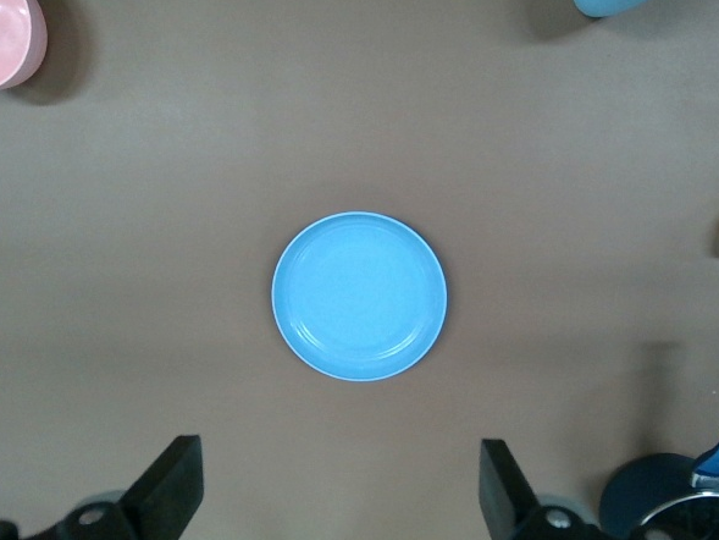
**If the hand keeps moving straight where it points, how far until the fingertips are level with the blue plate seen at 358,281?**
around 39.2 cm

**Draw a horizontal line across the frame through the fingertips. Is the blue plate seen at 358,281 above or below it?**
above

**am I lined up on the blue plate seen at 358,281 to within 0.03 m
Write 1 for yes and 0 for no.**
1

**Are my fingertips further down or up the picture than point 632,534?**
up

